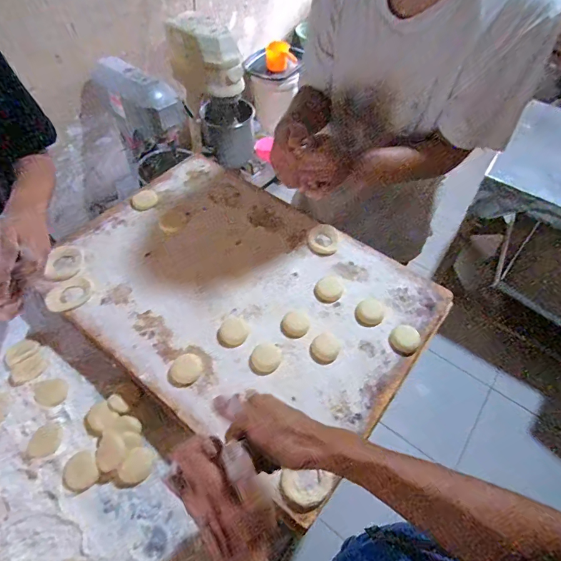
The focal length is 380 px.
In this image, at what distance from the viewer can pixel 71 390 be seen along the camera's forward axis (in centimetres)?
57.5

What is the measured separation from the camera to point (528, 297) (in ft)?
4.70

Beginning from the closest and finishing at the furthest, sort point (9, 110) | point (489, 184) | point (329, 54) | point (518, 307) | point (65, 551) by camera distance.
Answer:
point (65, 551)
point (9, 110)
point (329, 54)
point (489, 184)
point (518, 307)

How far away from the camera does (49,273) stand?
64.9 cm

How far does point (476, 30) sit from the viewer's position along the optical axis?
653 millimetres

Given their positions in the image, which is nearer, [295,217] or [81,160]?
[295,217]

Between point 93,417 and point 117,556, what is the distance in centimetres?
17.5

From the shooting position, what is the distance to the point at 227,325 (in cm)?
59.1

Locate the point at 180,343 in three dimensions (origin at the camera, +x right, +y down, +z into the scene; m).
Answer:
(-0.147, 0.093, 0.569)

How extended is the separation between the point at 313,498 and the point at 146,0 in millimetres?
2242

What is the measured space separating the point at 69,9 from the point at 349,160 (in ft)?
5.37

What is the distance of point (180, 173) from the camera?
2.636ft

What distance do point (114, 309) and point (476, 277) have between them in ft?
4.60

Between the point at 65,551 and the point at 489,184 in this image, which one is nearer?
the point at 65,551

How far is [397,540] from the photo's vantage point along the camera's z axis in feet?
1.32

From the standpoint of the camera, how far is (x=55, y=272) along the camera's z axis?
64.5 cm

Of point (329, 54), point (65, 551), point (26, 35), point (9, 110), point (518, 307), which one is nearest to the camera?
point (65, 551)

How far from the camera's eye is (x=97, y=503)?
0.49 meters

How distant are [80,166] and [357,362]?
5.866ft

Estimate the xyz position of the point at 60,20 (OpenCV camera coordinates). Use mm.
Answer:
(-978, -1156, 1710)

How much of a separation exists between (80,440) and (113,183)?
65.97 inches

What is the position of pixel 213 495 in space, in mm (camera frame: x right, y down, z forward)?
(-58, 189, 339)

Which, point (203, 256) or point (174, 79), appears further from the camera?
point (174, 79)
